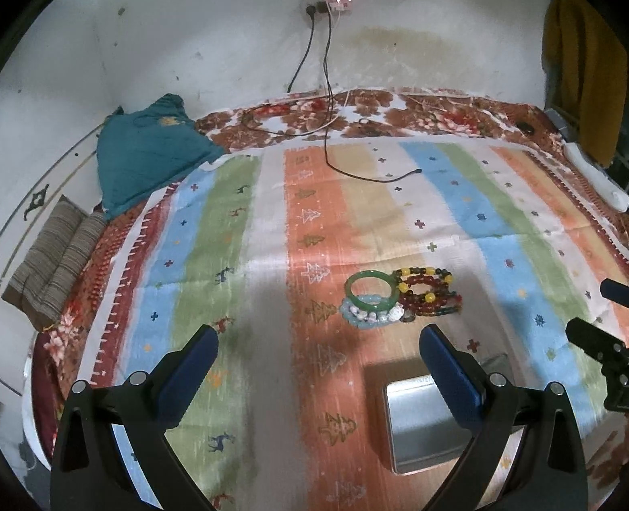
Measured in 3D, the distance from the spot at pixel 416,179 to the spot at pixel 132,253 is 64.0 centimeters.
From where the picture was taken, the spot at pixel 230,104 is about 83.0 centimeters away.
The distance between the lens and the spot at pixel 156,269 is 39.4 centimeters.
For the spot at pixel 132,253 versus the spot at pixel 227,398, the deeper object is the spot at pixel 132,253.
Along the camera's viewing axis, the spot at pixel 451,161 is 54.2 centimeters out.
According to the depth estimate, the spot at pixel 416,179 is 49.1 centimeters from the camera.
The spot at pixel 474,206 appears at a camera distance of 42.0 centimeters.
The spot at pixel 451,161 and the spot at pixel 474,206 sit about 19.4 centimeters from each other.
